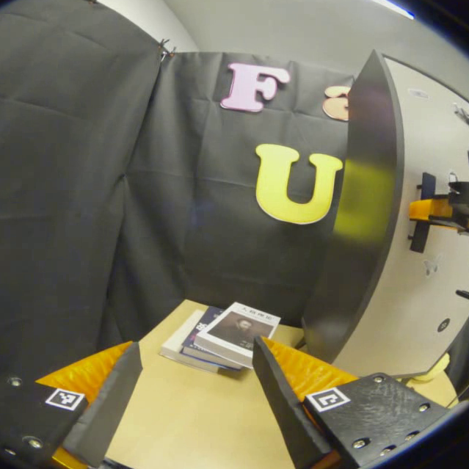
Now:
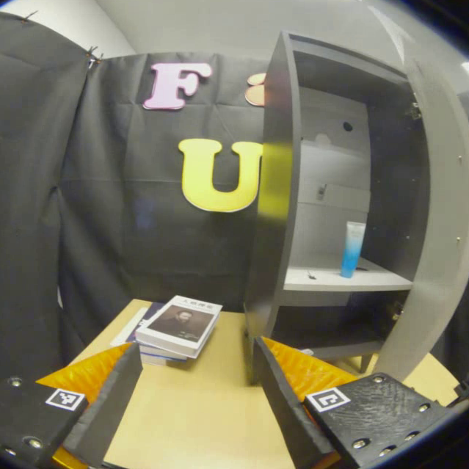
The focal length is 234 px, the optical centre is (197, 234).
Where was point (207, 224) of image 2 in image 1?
[276, 234]
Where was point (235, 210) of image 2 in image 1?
[307, 223]
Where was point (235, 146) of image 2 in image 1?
[312, 157]
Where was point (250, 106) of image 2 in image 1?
[328, 119]
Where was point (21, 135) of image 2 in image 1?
[93, 118]
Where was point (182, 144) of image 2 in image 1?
[259, 149]
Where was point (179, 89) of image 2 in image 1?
[257, 92]
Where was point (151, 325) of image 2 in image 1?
[211, 330]
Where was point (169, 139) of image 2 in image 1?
[246, 142]
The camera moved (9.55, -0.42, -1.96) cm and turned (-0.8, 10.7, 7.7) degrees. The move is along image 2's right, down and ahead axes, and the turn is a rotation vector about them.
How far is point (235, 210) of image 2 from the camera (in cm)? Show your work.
In image 1: (307, 223)
Lens distortion: too large to triangulate
Estimated depth ≈ 93.0 cm
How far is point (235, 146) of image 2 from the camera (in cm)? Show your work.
In image 1: (312, 157)
Lens distortion: too large to triangulate
Estimated depth ≈ 90.2 cm
